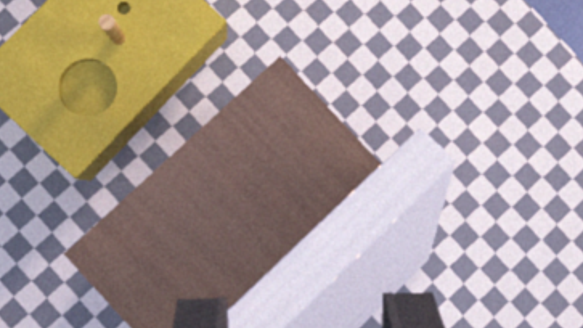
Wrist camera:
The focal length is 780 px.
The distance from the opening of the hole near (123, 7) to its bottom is 8 mm.
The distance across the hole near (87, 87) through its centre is 27 mm.
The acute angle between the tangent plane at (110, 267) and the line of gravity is 90 degrees.
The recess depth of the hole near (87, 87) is 7 mm.
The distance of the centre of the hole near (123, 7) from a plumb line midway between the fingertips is 126 mm.
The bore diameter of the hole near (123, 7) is 6 mm.
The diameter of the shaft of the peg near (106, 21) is 7 mm.
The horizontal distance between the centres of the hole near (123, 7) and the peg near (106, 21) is 15 mm.
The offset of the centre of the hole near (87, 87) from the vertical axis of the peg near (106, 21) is 27 mm.
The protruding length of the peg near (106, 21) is 35 mm.
